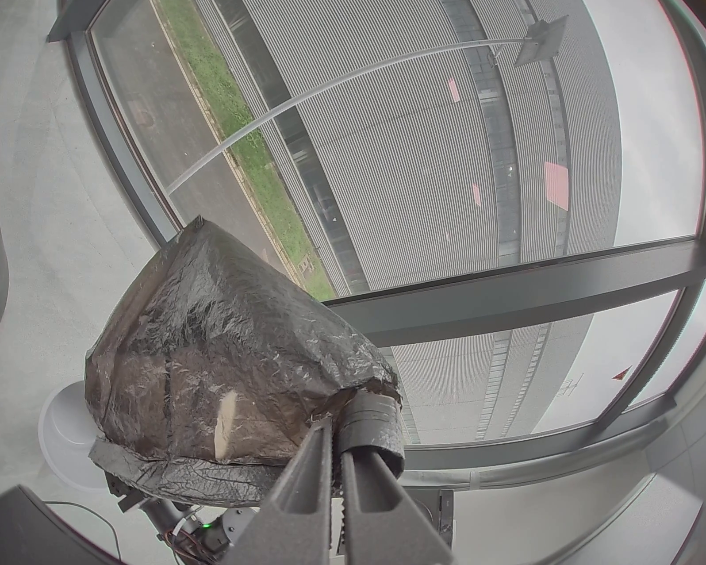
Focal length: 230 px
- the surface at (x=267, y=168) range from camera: 57.2 cm
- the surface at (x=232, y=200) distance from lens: 62.0 cm
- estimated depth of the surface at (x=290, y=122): 55.3 cm
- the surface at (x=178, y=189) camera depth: 65.0 cm
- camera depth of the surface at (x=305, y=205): 61.8 cm
